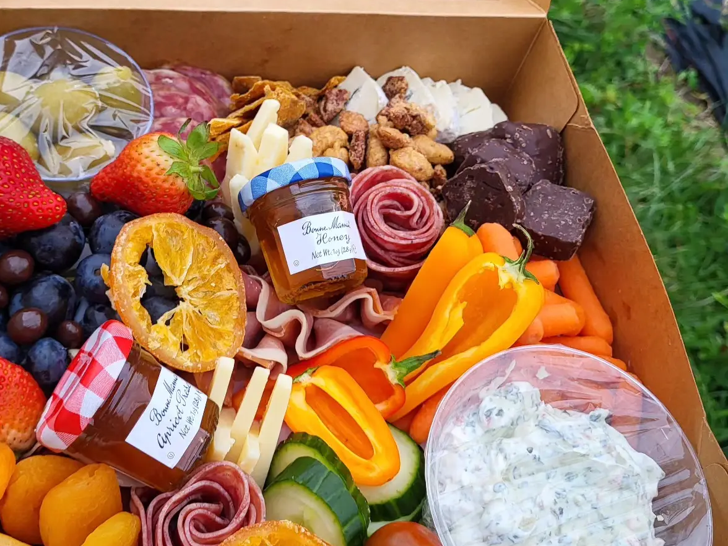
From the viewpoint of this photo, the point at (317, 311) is 40.6 centimetres away.
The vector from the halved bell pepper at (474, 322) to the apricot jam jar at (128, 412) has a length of 13.5 centimetres.
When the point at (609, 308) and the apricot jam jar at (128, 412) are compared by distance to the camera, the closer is the apricot jam jar at (128, 412).
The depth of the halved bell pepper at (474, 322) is 40.0 centimetres.
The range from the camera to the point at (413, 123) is 45.4 centimetres.
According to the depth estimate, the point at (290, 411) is 37.2 centimetres from the camera.
